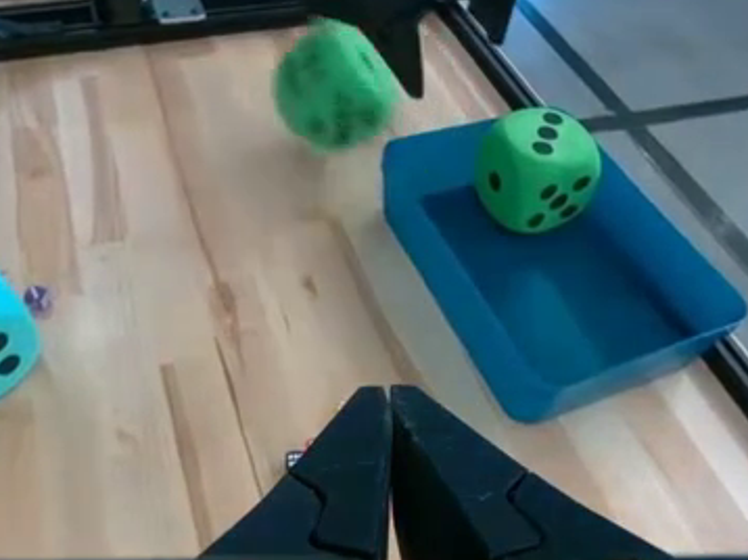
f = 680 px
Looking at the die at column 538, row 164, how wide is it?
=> 0.101 meters
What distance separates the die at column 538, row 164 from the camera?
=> 0.543 meters
